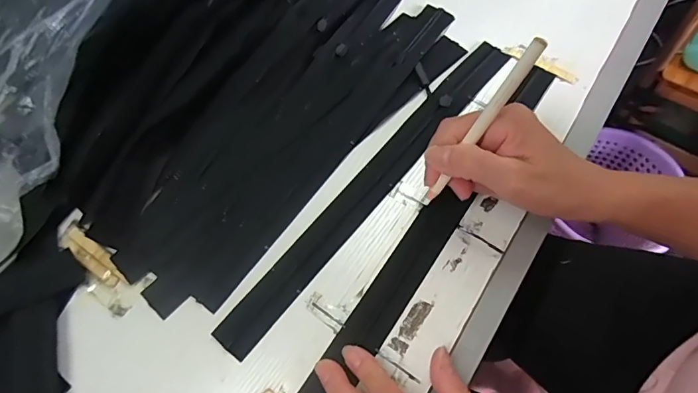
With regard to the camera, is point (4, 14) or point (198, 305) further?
point (4, 14)

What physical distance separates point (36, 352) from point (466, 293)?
314 mm

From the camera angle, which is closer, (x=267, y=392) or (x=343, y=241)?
(x=267, y=392)

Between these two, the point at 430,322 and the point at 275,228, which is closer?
the point at 430,322

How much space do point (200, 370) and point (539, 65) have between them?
0.386m

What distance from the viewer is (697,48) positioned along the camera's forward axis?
0.748 meters

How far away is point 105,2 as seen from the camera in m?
0.349

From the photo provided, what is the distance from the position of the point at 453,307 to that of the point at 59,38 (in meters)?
0.346

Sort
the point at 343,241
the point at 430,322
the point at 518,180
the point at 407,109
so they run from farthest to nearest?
the point at 407,109, the point at 343,241, the point at 430,322, the point at 518,180

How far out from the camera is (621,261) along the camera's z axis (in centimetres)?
45.7

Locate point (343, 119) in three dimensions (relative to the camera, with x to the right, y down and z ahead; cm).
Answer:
(-0.5, -6.9, 40.1)

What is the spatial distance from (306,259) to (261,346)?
0.071 m

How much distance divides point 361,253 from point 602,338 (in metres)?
0.286

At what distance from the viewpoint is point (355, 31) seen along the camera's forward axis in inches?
17.28

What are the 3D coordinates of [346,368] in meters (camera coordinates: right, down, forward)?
(-0.002, 0.118, 0.307)

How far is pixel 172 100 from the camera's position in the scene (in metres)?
0.427

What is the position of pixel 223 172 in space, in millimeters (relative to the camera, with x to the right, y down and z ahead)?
(-104, -20, 376)

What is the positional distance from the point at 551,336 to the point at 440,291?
0.217 metres

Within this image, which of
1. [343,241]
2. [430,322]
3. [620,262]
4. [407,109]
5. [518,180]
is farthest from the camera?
[620,262]

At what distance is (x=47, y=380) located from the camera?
0.316 metres

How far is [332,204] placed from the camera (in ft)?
1.204

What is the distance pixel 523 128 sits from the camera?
0.974ft

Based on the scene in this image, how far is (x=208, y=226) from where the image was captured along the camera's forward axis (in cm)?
36.4
